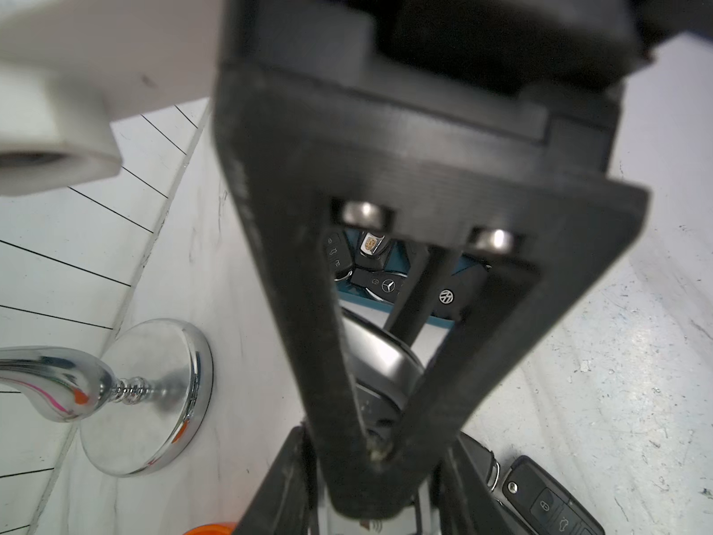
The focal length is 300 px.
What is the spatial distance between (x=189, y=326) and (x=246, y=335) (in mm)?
70

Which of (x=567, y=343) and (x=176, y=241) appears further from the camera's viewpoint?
(x=176, y=241)

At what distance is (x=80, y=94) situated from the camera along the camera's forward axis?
0.07 m

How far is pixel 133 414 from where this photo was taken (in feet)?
1.01

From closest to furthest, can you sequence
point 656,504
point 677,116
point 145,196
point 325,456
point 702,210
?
point 325,456, point 656,504, point 702,210, point 677,116, point 145,196

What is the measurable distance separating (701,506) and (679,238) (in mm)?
188

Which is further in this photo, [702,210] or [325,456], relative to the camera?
[702,210]

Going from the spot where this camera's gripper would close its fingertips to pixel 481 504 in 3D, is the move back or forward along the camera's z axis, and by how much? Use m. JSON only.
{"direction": "back", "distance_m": 0.033}

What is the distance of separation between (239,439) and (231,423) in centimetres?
1.7

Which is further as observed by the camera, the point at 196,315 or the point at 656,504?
the point at 196,315

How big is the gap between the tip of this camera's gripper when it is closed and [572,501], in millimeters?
200

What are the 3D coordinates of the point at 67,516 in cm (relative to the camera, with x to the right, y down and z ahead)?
(-28.9, 23.3, 31.4)

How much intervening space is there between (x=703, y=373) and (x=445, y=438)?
11.25 inches

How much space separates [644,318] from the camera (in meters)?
0.23

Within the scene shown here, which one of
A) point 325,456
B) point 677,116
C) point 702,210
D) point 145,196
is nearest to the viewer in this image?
point 325,456

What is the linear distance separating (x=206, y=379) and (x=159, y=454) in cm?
7.1

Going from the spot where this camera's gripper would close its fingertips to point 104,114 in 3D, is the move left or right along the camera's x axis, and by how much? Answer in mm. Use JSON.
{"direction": "left", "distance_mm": 68}

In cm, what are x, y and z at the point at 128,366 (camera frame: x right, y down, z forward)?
(-24.2, 9.9, 33.1)

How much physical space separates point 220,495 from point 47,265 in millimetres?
308

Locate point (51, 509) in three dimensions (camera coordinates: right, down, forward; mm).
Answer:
(-313, 232, 323)

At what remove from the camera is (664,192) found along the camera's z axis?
0.854 feet

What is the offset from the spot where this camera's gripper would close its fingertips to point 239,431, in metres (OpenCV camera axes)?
(-0.116, 0.096, 0.197)

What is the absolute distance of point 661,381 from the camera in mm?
216

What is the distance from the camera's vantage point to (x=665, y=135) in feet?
0.91

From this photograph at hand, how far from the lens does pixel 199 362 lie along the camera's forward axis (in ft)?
1.04

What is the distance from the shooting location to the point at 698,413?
8.01 inches

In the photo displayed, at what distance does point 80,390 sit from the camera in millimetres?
263
